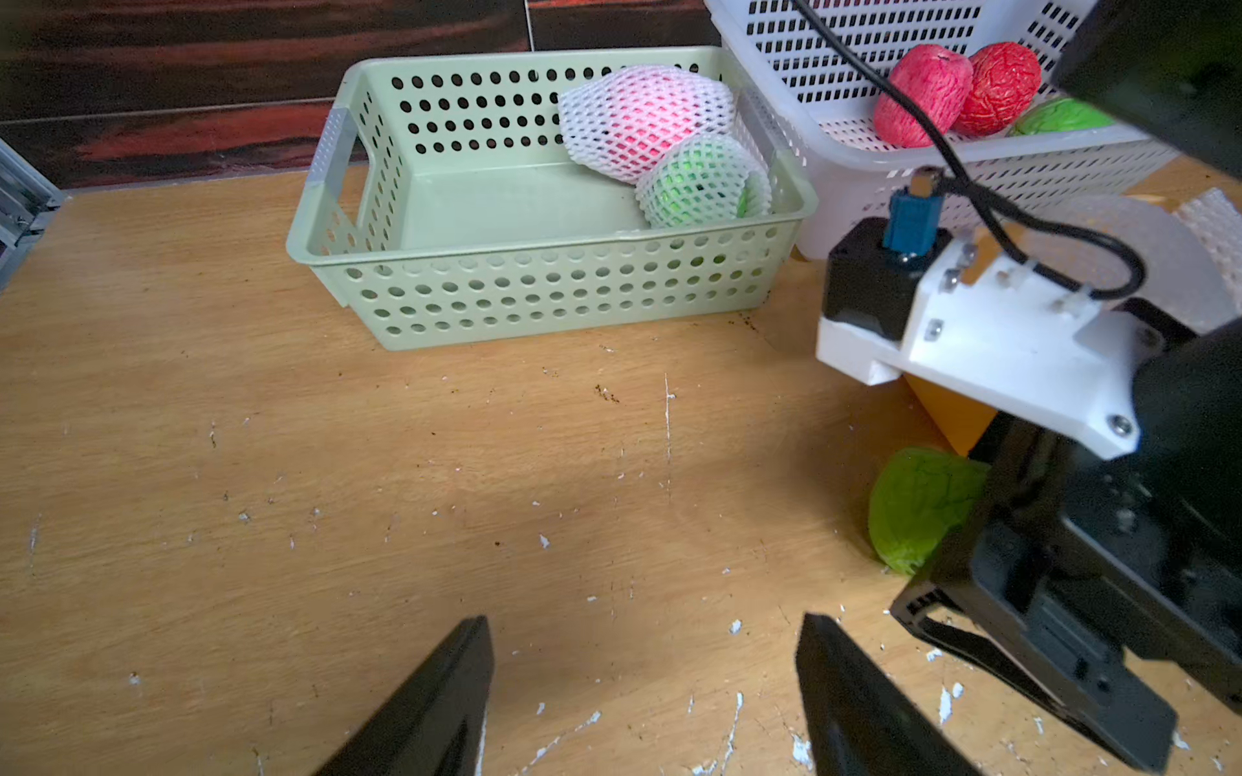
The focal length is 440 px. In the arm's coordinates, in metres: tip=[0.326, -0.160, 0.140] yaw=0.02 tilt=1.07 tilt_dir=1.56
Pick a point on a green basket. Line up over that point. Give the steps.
Green basket: at (537, 296)
Going straight down, the gripper lands at: (620, 677)
Gap right in the image ≈ -0.056 m
Gap up in the image ≈ 0.187 m
Image right, in the arm's axes = (cos(yaw), sin(yaw)) = (cos(0.02), sin(0.02)) = (1.000, 0.020)
Image up, in the arm's axes = (-sin(yaw), cos(yaw)) = (-0.020, 1.000)
Move = gap right * image right + gap up * image up = -0.056 * (1.000, 0.020) + 0.187 * (-0.020, 1.000) = (-0.060, 0.186) m
Goal = tip + move = (0.326, -0.160) + (-0.060, 0.186) = (0.266, 0.026) m
Distance to move = sqrt((-0.060)^2 + 0.186^2) = 0.195 m
Lined up already (within 0.02 m)? 0.195 >= 0.02, so no
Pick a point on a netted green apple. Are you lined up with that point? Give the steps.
Netted green apple: at (698, 181)
Going straight down, the gripper lands at: (620, 677)
Gap right in the image ≈ 0.043 m
Gap up in the image ≈ 0.252 m
Image right, in the arm's axes = (cos(yaw), sin(yaw)) = (cos(0.02), sin(0.02)) = (1.000, 0.020)
Image up, in the arm's axes = (-sin(yaw), cos(yaw)) = (-0.020, 1.000)
Move = gap right * image right + gap up * image up = 0.043 * (1.000, 0.020) + 0.252 * (-0.020, 1.000) = (0.038, 0.253) m
Goal = tip + move = (0.326, -0.160) + (0.038, 0.253) = (0.364, 0.093) m
Distance to move = sqrt(0.038^2 + 0.253^2) = 0.256 m
Lined up (within 0.02 m)? 0.256 >= 0.02, so no
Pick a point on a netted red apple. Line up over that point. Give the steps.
Netted red apple: at (645, 121)
Going straight down, the gripper lands at: (620, 677)
Gap right in the image ≈ 0.009 m
Gap up in the image ≈ 0.320 m
Image right, in the arm's axes = (cos(yaw), sin(yaw)) = (cos(0.02), sin(0.02)) = (1.000, 0.020)
Image up, in the arm's axes = (-sin(yaw), cos(yaw)) = (-0.020, 1.000)
Move = gap right * image right + gap up * image up = 0.009 * (1.000, 0.020) + 0.320 * (-0.020, 1.000) = (0.003, 0.320) m
Goal = tip + move = (0.326, -0.160) + (0.003, 0.320) = (0.329, 0.160) m
Distance to move = sqrt(0.003^2 + 0.320^2) = 0.320 m
Lined up already (within 0.02 m)? 0.320 >= 0.02, so no
